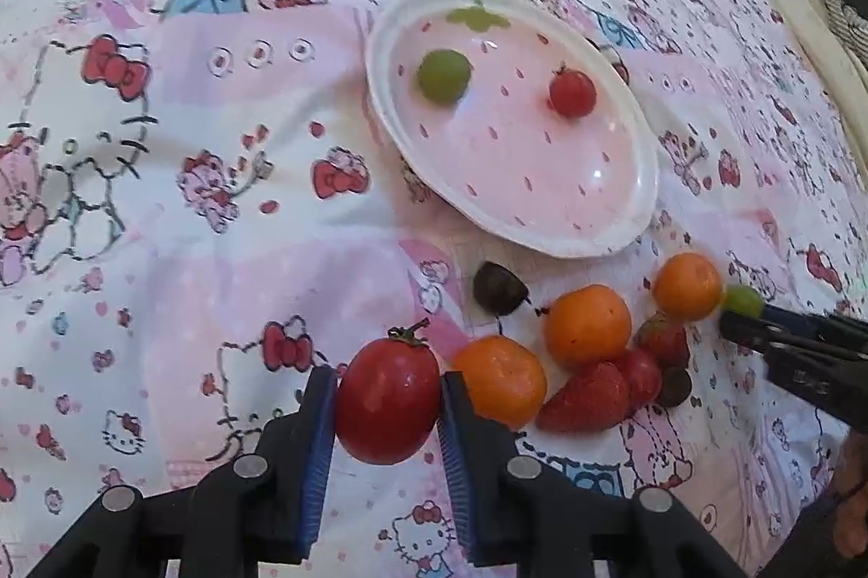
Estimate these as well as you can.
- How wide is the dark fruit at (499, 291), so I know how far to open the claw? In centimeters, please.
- 2.6 cm
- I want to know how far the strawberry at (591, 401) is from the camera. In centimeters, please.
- 17.6 cm
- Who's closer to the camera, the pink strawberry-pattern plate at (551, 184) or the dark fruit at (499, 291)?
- the dark fruit
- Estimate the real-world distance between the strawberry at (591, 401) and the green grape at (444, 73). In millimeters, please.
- 185 mm
